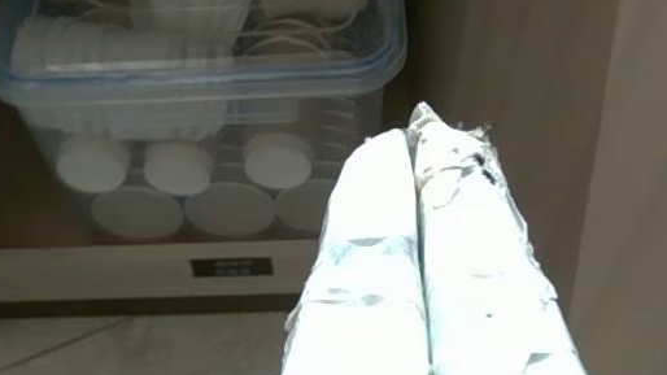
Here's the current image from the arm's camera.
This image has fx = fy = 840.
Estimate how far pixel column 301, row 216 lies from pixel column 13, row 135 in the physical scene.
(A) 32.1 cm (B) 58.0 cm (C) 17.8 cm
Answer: A
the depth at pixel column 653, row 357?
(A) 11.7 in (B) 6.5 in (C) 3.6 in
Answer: A
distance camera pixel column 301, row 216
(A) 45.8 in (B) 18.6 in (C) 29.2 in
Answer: C
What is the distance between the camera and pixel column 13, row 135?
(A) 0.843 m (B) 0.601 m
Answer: A
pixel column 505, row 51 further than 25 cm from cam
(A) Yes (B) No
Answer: A
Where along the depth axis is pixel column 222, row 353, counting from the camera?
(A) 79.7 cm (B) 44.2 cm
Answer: A
